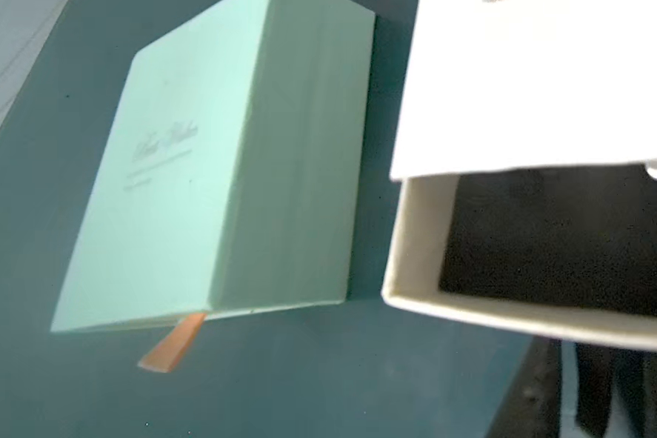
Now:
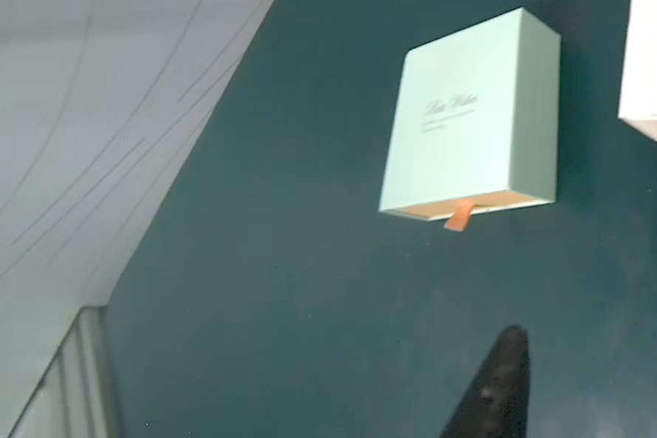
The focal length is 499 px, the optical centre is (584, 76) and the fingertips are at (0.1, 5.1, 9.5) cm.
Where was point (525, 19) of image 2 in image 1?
out of view
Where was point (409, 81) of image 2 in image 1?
[128, 100]
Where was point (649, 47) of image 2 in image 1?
[450, 29]
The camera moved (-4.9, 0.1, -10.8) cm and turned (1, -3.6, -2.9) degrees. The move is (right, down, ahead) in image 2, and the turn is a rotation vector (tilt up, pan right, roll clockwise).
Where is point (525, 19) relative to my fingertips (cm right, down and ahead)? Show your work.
In image 1: out of view, so can't triangulate
Depth by eye ≈ 27.4 cm
Right of the camera ≈ -3.2 cm
Down from the camera ≈ -2.9 cm
From the fingertips = (right, down, depth) − fingertips = (-3.2, -2.9, 27.4) − (0.1, 5.1, 9.5) = (-3.3, -8.0, 17.9) cm
Would the fingertips close on that exact spot? no
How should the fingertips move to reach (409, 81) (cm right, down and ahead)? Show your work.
In image 1: (128, 100)
Lens distortion: small
Corrected for the turn = (128, 100) rotated by (-1, 3.6, 2.9) degrees = (181, 86)
Shift in x = 181 − 409 = -228 px
Pixels from centre = 181 − 584 = -403 px
Depth = (focal length × move right − pixels from centre × move ahead) / shift = (499 × (-4.9) − (-403) × (-10.8)) / (-228) = (-2445.1 − 4352.4) / (-228) = -6797.5 / (-228) = 29.8 cm
Right of the camera = (x − centre x) × depth / focal length = (409 − 584) × 29.8 / 499 = -10.5 cm
Down from the camera = (y − centre y) × depth / focal length = (81 − 76) × 29.8 / 499 = 0.3 cm
From the fingertips = (right, down, depth) − fingertips = (-10.5, 0.3, 29.8) − (0.1, 5.1, 9.5) = (-10.6, -4.8, 20.3) cm
Would the fingertips close on that exact spot? no
